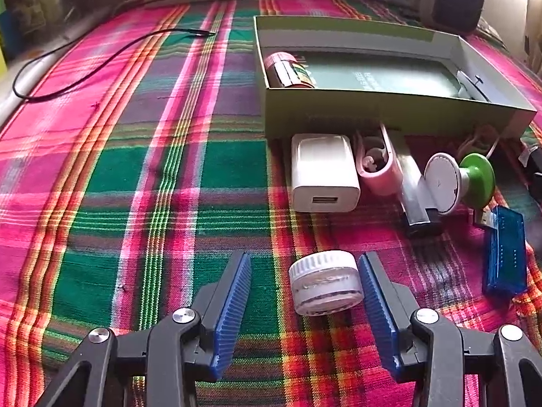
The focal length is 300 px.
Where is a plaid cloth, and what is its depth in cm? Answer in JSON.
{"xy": [115, 197], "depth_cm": 14.2}
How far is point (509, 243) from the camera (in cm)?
12.9
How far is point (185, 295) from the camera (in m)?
0.114
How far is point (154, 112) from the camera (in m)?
0.193
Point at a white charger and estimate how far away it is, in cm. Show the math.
Position in the image: (325, 178)
Opposite edges: (291, 173), (356, 172)
Span in the image = √((356 - 291)² + (173 - 172)²) = 65 px
Physical span ≈ 3.2 cm
Distance from the camera = focal length · physical span / span in the image = 300 · 3.2 / 65 = 14.8 cm
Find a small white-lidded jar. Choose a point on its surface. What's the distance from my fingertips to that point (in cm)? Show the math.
Where the fingertips would meet: pixel (301, 260), depth ≈ 13.1 cm
Small white-lidded jar: pixel (325, 280), depth ≈ 10.2 cm
Forward = object depth - fingertip depth = 10.2 - 13.1 = -2.9 cm
Right of the fingertips ≈ 0.9 cm
Down from the fingertips ≈ 0.0 cm
Distance = √(forward² + right² + down²) = √((-2.9)² + 0.9² + 0.0²) = 3.0 cm
